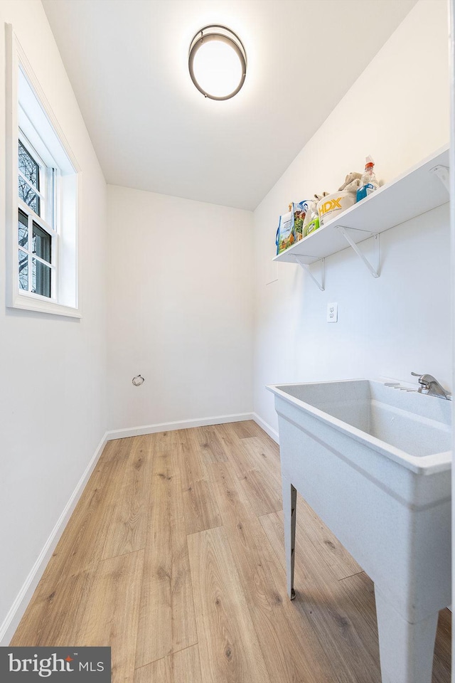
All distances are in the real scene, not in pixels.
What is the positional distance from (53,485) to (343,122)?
2601 mm

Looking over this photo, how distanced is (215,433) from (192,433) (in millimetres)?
239

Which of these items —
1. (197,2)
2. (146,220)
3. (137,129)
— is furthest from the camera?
(146,220)

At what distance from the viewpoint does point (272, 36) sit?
3.89ft

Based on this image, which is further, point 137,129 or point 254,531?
point 137,129

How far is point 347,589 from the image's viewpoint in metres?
0.98

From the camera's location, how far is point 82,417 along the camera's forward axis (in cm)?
164

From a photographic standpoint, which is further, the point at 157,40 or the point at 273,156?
the point at 273,156

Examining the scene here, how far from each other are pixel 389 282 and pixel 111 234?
2.42 m

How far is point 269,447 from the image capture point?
85.0 inches

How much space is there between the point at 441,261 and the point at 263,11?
1394 millimetres

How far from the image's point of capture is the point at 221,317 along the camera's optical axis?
2744mm

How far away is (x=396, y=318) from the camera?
1127 mm

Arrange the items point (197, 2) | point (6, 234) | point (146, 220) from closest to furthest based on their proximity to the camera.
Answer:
point (6, 234) → point (197, 2) → point (146, 220)

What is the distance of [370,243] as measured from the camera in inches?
49.4

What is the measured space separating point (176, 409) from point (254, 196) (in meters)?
2.44

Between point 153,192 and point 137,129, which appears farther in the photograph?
point 153,192

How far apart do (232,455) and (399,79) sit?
2.49 m

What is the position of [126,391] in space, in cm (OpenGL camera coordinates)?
(-104, -52, -245)

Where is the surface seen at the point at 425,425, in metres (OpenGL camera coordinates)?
(0.71, -0.30, -0.86)

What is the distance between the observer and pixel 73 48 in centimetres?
124

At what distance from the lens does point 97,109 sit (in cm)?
157

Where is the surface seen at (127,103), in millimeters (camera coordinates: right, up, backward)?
(-641, 1525, -1523)
